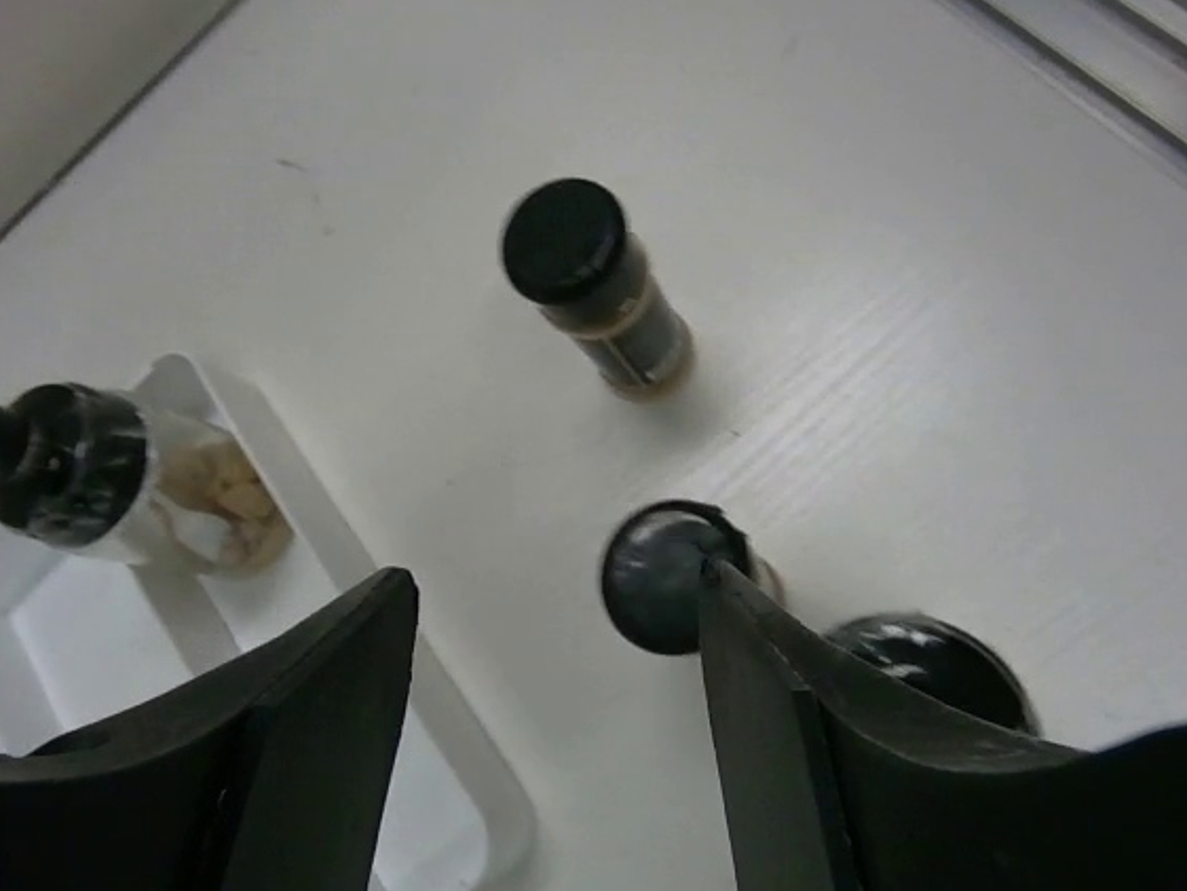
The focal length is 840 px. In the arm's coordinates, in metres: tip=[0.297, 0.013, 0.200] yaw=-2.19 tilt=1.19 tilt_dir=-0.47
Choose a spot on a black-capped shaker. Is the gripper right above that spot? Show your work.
Black-capped shaker: at (666, 575)
Going straight down, the gripper lands at: (664, 624)
Gap right in the picture ≈ 0.002 m
Gap up in the picture ≈ 0.013 m
Picture right, in the arm's axes = (cos(yaw), sin(yaw)) = (cos(-2.19), sin(-2.19)) = (-0.580, -0.814)
Picture up, in the arm's axes = (-sin(yaw), cos(yaw)) = (0.814, -0.580)
Move = gap right × picture right + gap up × picture up = 0.002 × (-0.580, -0.814) + 0.013 × (0.814, -0.580) = (0.009, -0.009) m
Target = tip + move = (0.297, 0.013) + (0.009, -0.009) = (0.306, 0.004) m
Length of the move = √(0.009² + (-0.009)²) = 0.013 m
Lined up (within 0.02 m)? 0.013 < 0.02, so yes
